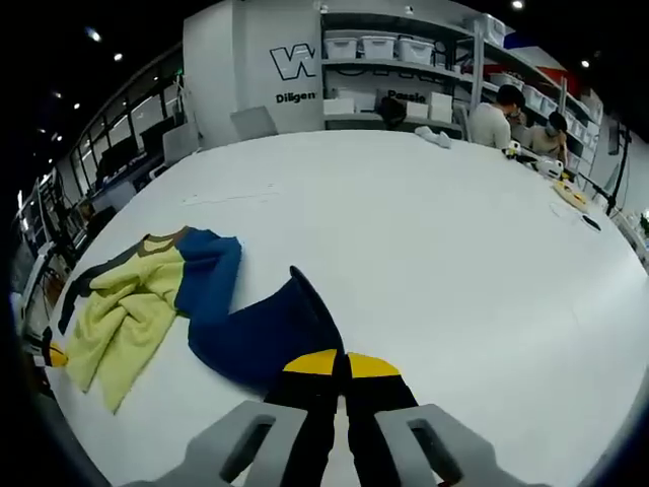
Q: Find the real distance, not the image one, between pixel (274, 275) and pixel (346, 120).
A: Somewhere around 213.7 cm.
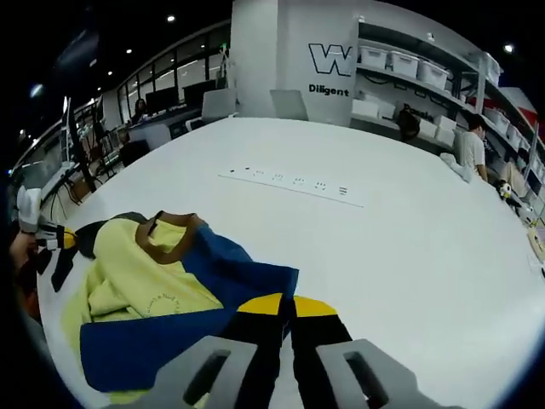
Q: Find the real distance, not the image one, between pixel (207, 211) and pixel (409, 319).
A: Somewhere around 31.1 cm.
